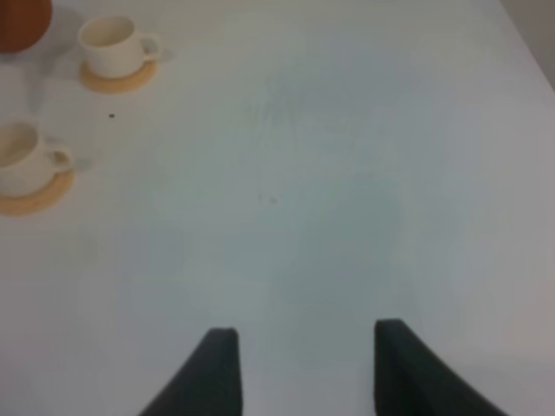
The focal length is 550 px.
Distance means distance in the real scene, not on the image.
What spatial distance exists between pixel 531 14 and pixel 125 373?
549 mm

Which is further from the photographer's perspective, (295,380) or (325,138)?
(325,138)

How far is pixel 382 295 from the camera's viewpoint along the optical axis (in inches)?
14.40

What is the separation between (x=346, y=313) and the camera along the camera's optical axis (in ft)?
1.178

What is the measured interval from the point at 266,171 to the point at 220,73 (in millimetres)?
126

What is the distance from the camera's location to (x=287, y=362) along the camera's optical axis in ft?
1.114

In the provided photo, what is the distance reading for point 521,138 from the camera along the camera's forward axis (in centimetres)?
45.2

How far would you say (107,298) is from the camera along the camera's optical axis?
369mm

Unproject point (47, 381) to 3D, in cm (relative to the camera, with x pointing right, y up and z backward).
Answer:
(-13.8, -10.4, -33.6)

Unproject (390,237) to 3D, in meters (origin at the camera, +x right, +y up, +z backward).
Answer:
(0.081, -0.021, -0.395)

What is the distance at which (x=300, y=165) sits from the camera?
1.435ft

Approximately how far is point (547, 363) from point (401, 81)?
0.433m

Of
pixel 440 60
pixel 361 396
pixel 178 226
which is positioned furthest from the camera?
pixel 440 60

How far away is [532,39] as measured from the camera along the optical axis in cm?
52.8

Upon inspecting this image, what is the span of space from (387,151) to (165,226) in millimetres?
185

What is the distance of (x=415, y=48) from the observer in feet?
1.724

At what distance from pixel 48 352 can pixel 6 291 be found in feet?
0.189

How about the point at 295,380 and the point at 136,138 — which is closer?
the point at 295,380

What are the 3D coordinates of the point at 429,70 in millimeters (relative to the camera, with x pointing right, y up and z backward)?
(139, 126, -506)

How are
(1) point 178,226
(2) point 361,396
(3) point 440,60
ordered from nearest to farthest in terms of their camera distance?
(2) point 361,396
(1) point 178,226
(3) point 440,60

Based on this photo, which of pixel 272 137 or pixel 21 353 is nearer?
pixel 21 353

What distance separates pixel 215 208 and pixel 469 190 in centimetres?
19.2

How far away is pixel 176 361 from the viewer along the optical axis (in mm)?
342
